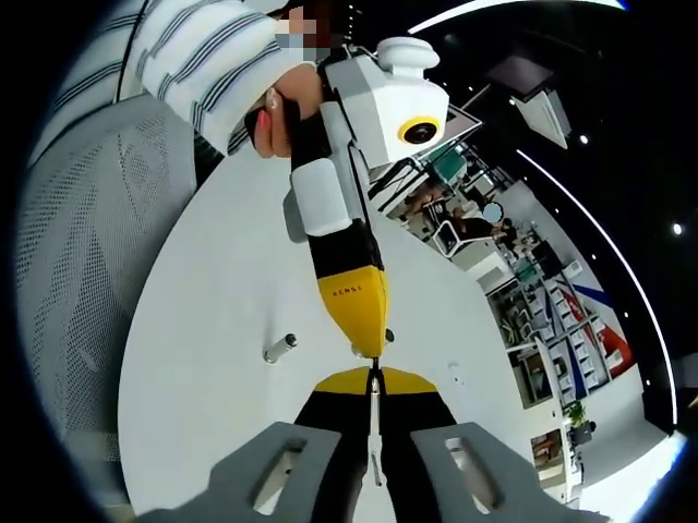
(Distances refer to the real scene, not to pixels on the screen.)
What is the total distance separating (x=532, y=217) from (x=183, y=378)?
651.5cm

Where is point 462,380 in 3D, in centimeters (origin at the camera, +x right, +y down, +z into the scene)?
(24.3, 27.7, 47.7)

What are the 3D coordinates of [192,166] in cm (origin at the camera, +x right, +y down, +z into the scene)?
(-25.2, -15.0, 24.9)

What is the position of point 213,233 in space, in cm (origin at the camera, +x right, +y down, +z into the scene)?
(-20.4, -4.6, 26.6)

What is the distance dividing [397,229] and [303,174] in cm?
62.9

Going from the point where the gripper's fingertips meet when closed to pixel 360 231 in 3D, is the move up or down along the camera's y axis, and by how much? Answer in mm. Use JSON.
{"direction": "up", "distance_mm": 77}

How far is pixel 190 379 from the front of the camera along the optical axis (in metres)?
0.157

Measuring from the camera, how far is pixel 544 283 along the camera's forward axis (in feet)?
13.362

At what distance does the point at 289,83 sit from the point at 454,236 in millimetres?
2367

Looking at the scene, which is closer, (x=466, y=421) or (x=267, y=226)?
(x=267, y=226)

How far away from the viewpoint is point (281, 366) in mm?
238

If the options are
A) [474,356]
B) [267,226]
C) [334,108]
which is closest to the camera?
[334,108]

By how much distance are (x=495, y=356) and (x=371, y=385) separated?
85.0 centimetres

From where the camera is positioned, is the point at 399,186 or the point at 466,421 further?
the point at 399,186

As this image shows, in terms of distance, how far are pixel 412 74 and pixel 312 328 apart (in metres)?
0.298

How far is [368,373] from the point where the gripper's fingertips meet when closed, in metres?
0.027

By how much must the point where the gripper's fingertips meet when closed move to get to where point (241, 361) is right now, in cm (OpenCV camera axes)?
(-13.4, 3.9, 8.3)

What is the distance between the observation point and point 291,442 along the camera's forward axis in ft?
0.159

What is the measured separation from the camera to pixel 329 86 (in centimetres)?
10.1

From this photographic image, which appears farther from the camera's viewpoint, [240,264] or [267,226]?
[267,226]

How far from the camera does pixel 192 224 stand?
247 millimetres

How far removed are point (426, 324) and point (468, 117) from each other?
2.071 feet

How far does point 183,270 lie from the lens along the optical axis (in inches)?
8.30

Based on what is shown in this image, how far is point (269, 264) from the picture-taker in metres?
0.310

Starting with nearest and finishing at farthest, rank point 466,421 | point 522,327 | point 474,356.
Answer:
point 466,421, point 474,356, point 522,327

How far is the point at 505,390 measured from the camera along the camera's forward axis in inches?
25.02

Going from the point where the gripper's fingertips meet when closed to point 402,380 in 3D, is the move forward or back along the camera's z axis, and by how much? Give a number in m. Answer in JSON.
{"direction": "back", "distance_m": 0.033}
